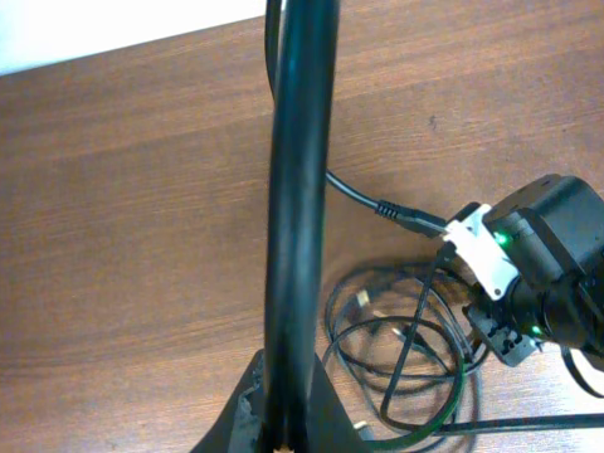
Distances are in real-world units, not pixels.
Going straight from point (545, 128) to point (11, 122) covers 27.6 inches.
Between point (81, 42) and point (135, 179), the distance is 8.2 inches.
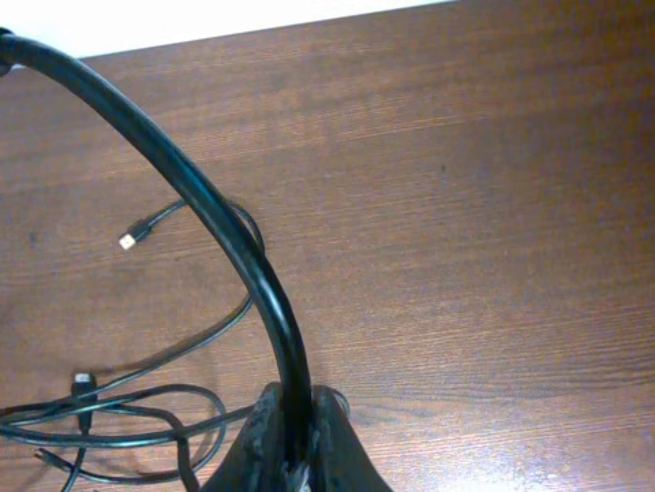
Going straight from point (457, 444) to point (163, 120) covers 16.8 inches.
Between point (138, 204) and point (351, 315), the distance is 9.5 inches.
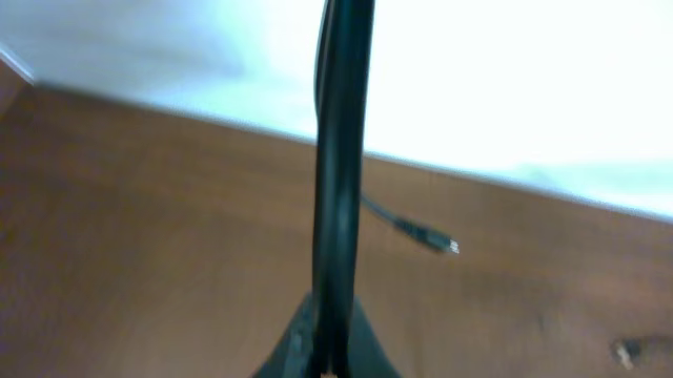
Going straight from point (151, 23) to point (564, 63) covers 18.5 inches.
Between point (32, 47) and point (153, 21), the distance is 10.2 inches.
